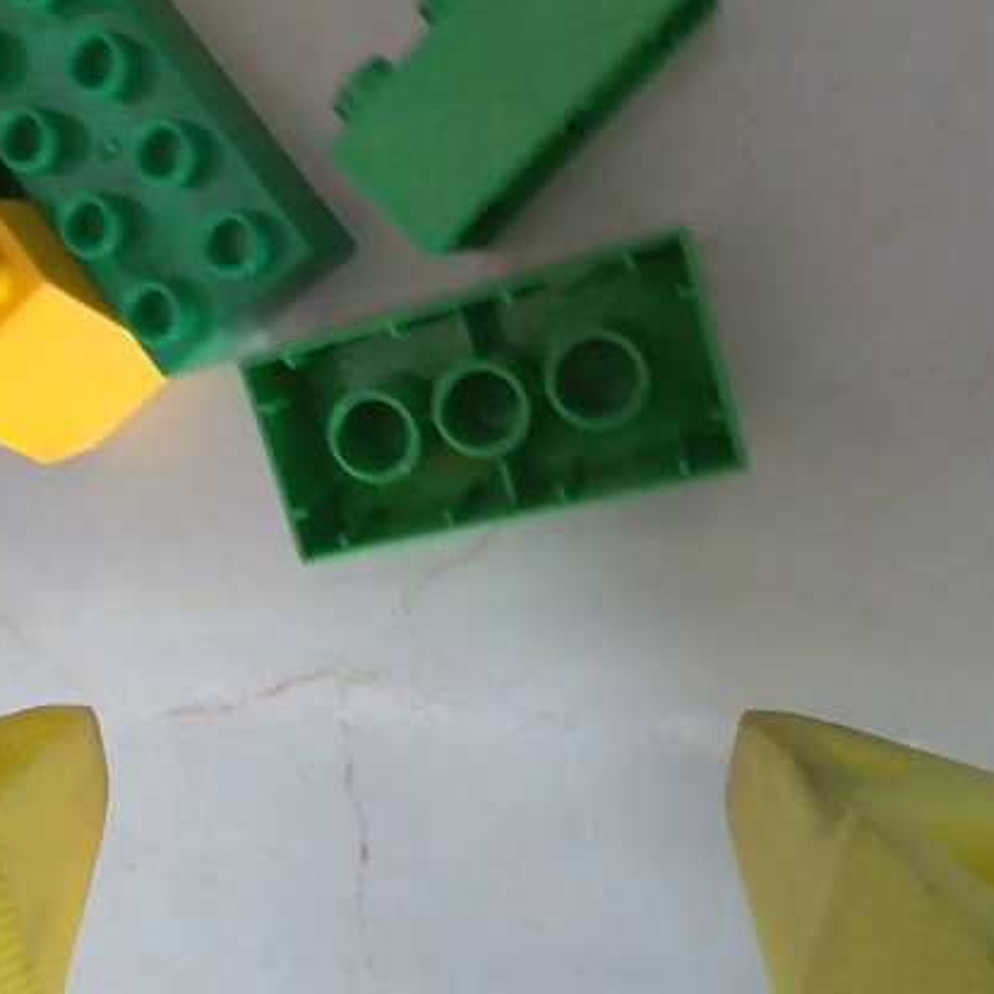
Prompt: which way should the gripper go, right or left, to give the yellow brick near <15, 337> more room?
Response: right

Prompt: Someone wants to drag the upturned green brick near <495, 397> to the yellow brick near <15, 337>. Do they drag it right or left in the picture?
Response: left

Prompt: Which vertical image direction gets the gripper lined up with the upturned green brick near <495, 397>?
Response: up

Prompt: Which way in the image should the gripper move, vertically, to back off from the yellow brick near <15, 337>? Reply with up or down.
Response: down

